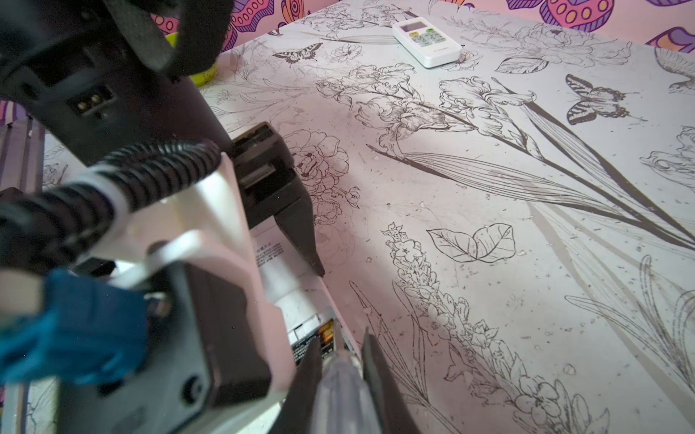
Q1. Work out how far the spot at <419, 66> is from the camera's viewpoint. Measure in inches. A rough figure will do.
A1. 14 inches.

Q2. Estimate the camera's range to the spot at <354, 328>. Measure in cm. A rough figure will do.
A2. 17 centimeters.

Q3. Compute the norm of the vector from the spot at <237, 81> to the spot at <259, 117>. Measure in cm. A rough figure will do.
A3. 12 centimeters.

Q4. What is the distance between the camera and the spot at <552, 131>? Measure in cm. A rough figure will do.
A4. 25 centimeters.

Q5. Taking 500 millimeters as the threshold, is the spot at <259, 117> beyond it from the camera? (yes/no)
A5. No.

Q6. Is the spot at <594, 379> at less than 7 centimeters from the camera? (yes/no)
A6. No.

